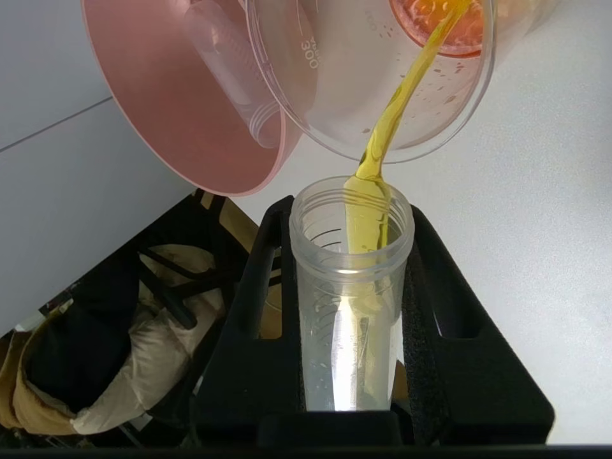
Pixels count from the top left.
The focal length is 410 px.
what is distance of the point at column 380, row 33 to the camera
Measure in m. 0.227 meters
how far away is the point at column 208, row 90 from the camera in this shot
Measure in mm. 297 millimeters
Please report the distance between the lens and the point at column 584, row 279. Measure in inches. 9.5 inches
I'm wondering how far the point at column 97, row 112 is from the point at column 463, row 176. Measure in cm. 37.2 centimeters
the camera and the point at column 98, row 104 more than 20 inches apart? No
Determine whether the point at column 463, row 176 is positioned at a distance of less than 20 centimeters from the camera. No
